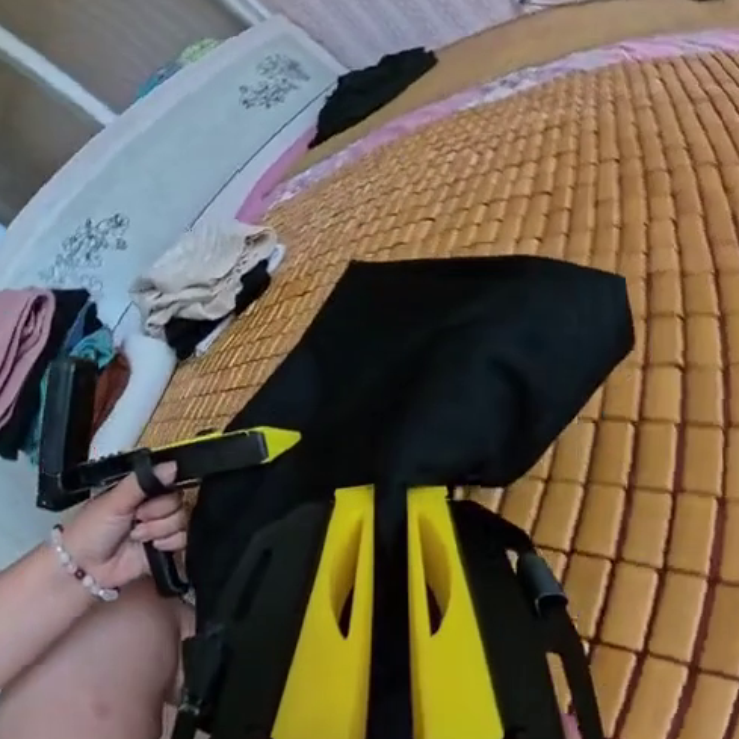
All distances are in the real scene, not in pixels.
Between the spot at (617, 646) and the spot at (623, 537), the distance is 6 cm.
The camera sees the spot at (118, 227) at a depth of 112 cm.
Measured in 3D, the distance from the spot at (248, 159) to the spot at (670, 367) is 152 cm.
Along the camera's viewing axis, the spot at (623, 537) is 18 cm out.
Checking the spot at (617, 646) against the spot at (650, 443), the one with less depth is the spot at (617, 646).
